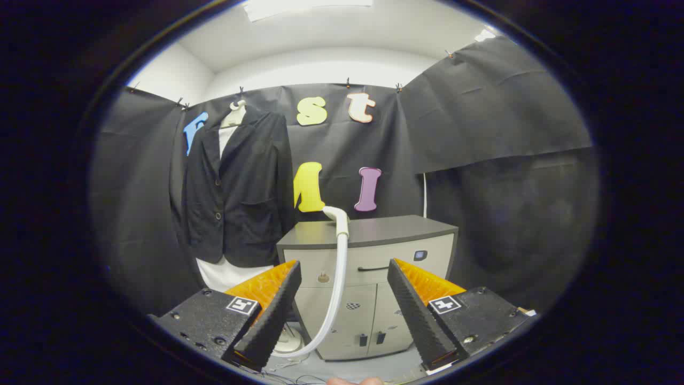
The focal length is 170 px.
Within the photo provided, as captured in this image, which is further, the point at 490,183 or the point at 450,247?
the point at 490,183

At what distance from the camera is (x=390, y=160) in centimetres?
107.1

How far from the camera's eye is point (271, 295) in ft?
0.254

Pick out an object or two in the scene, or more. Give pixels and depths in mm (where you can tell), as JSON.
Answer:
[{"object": "dark jacket", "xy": [234, 187], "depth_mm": 476}, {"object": "grey cabinet", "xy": [373, 267], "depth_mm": 419}, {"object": "pale hanger", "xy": [234, 114]}]

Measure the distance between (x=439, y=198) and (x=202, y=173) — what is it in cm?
118.6

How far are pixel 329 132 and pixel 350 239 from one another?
2.775ft

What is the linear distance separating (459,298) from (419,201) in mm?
1090

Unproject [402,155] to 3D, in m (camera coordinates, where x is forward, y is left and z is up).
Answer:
(1.056, -0.359, 0.299)

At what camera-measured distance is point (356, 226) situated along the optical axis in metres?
0.580

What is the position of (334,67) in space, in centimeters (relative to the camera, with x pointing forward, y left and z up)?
(105.8, 10.9, 125.6)

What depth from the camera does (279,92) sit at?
1.006m

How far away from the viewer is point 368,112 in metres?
1.038

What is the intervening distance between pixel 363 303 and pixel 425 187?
0.900 metres

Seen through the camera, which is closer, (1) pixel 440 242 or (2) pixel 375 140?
(1) pixel 440 242

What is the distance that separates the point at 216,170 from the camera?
46.2cm

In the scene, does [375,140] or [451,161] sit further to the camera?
[375,140]

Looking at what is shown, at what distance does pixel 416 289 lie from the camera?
0.086 m

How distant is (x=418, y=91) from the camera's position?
81.0cm
